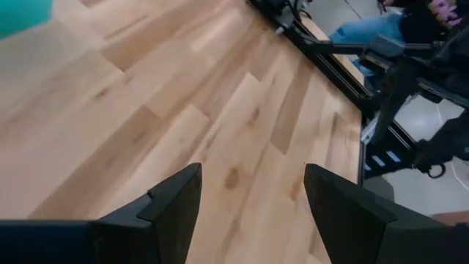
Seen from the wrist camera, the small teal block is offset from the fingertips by 22.4 cm left.
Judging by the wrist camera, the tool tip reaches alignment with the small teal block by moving up.
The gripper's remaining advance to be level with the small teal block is 16.6 cm.
